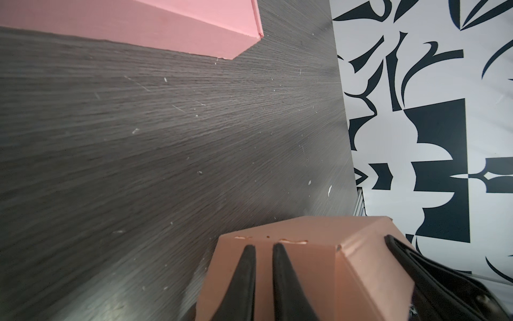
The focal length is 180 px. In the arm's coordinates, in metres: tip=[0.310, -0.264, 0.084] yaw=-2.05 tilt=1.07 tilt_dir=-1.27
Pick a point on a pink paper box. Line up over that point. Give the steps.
Pink paper box: at (214, 28)
Spot straight below the gripper: (187, 237)
Offset right in the picture ≈ -0.016 m, after correcting for the viewing angle (in raw pixels, the point is right of the landing spot)
Offset up in the picture ≈ 0.136 m
Picture right, in the arm's axes = (cos(yaw), sin(yaw)) = (cos(-2.05), sin(-2.05)) = (-0.461, -0.887)
Picture up, in the arm's axes = (-sin(yaw), cos(yaw)) = (0.887, -0.461)
Move = offset right × picture right + offset up × picture up = -0.016 × (-0.461, -0.887) + 0.136 × (0.887, -0.461) = (0.128, -0.049) m
New position = tip + move = (0.310, -0.264) + (0.128, -0.049) = (0.438, -0.313) m
Length of the move = √(0.128² + (-0.049)²) = 0.137 m
Lined up before the move (within 0.02 m)? 0.137 ≥ 0.02, so no
